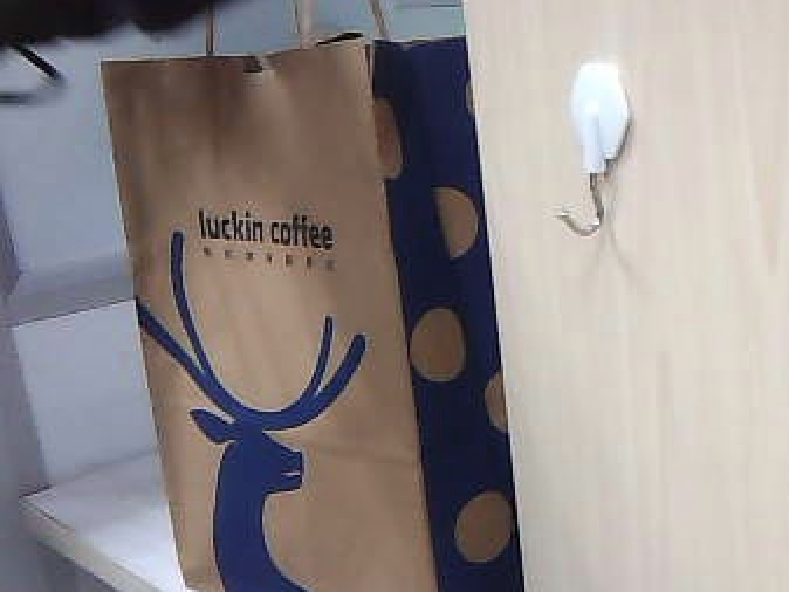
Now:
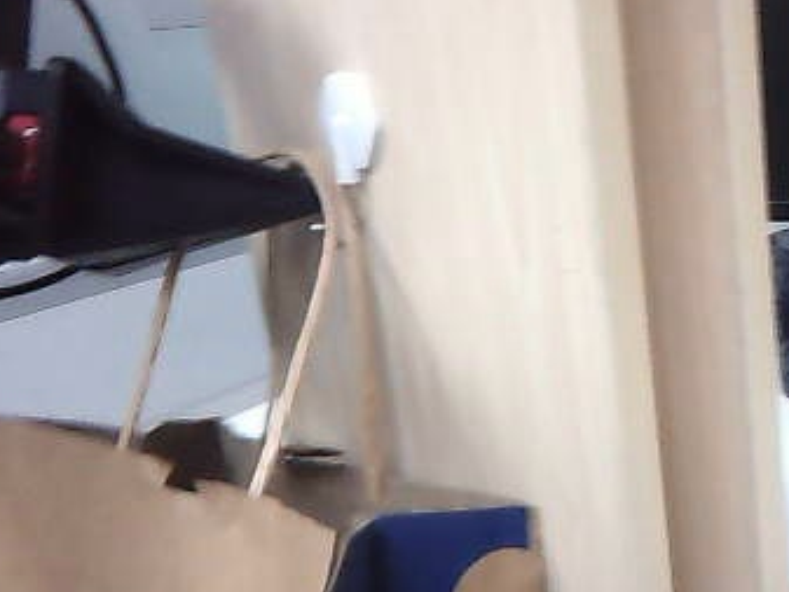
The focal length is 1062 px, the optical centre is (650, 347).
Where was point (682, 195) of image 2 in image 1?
out of view
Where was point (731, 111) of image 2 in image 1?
out of view
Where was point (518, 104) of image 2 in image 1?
[786, 101]
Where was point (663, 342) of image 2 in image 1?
out of view
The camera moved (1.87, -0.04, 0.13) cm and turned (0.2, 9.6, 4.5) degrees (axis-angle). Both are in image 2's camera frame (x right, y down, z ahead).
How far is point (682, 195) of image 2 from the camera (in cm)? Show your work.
Match in image 1: out of view, so can't triangulate
Depth ≈ 33.3 cm
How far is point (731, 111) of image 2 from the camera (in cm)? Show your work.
Match in image 1: out of view, so can't triangulate
Depth ≈ 32.3 cm
